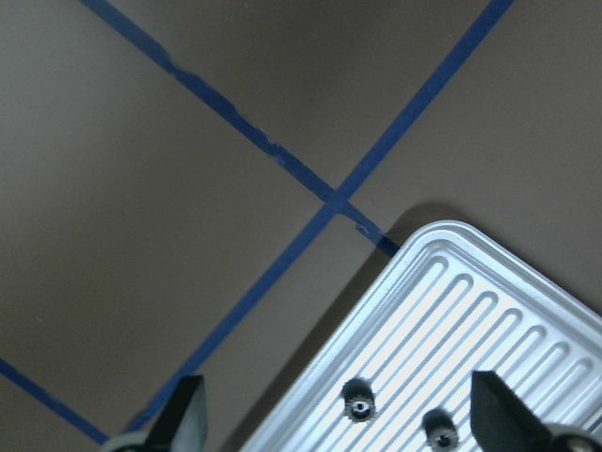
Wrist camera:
Relative to the gripper, the blue tape at x=7, y=369 is on the left.
For the fingertips to be even with the blue tape at x=7, y=369, the arm must advance 14.7 cm.
